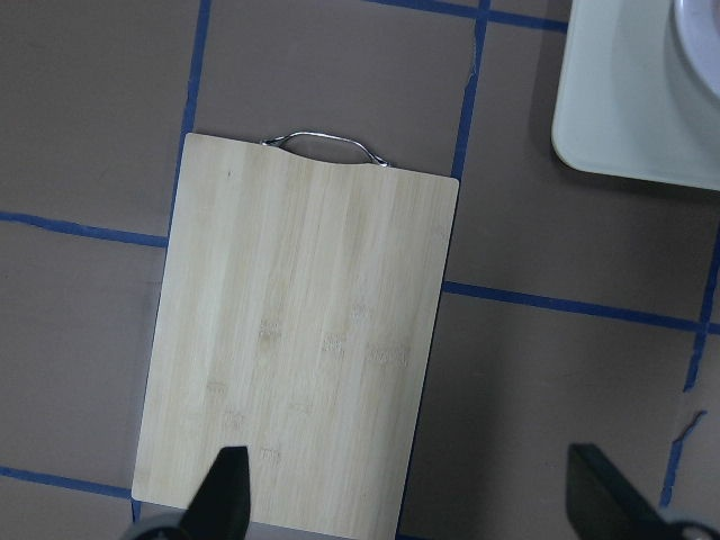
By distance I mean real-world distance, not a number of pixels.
From pixel (605, 372) to pixel (693, 278) it is 11 cm.
Measured in 3D, the distance from pixel (207, 438) to pixel (315, 20) is 38 cm.
In camera coordinates, pixel (605, 372) has a depth of 47 cm.
As the crow flies, pixel (669, 93) to pixel (640, 444) is 31 cm.
